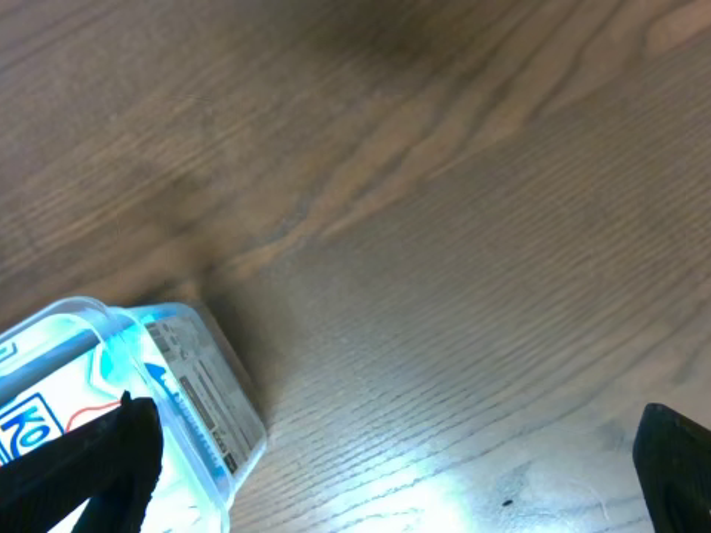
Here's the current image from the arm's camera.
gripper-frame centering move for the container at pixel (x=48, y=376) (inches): left by 8.1; down by 4.1
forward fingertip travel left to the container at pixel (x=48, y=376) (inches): 6.1
